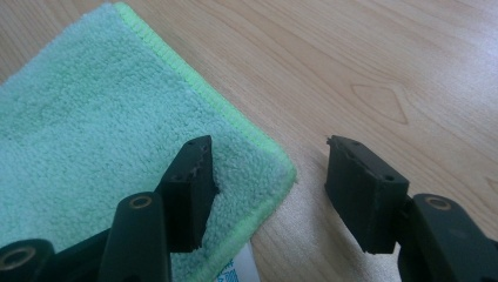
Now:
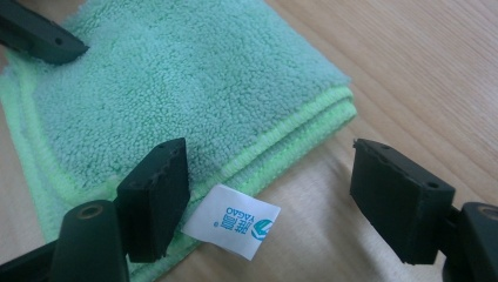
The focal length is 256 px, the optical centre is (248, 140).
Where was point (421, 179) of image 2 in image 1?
on the gripper
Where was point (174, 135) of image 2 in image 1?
moved
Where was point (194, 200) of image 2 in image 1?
moved
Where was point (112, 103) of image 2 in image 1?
moved
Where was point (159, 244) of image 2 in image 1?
on the gripper
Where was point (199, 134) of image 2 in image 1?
moved
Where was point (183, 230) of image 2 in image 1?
moved
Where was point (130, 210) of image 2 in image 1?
on the gripper
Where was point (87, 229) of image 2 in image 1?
on the gripper
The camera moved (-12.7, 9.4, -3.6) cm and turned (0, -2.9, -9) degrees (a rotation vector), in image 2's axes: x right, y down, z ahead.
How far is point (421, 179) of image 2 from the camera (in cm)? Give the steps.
Same point in image 1: it moves with the camera, so can't triangulate
Depth ~ 6.4 cm
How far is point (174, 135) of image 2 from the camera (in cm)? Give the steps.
Same point in image 1: it moved, so can't triangulate
Depth ~ 9.3 cm
